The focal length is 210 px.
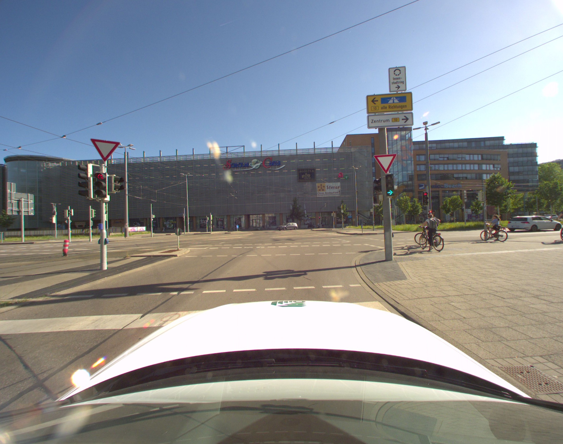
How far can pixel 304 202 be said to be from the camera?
62388mm

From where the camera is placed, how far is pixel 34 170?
2634 inches

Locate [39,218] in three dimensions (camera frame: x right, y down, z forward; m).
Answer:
(-78.24, -0.76, 67.01)

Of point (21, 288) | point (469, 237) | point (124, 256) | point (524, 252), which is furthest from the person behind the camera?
point (469, 237)

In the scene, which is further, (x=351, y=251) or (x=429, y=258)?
(x=351, y=251)

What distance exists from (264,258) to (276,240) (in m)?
7.82

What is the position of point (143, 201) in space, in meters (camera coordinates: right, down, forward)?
(-43.96, -6.03, 65.12)

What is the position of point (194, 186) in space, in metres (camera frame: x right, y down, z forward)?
(-27.82, -10.35, 64.22)

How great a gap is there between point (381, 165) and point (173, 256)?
960 cm

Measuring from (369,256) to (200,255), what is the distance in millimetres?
7544

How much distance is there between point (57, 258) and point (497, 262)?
17.9 m

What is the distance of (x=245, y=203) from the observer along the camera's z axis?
6353cm

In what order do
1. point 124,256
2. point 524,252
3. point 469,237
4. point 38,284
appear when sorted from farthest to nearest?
point 469,237 > point 124,256 > point 524,252 > point 38,284

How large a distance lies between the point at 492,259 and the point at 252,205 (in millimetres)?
58990

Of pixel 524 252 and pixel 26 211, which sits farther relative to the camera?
pixel 26 211

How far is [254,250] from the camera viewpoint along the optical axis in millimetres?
11644

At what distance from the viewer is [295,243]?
14750 millimetres

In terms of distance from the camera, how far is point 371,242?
14517 millimetres

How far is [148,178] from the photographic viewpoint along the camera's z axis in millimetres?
65042

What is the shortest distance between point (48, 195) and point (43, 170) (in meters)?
8.29

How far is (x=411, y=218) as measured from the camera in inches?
2612

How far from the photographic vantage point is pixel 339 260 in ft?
27.8

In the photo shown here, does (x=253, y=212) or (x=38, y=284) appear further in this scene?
(x=253, y=212)
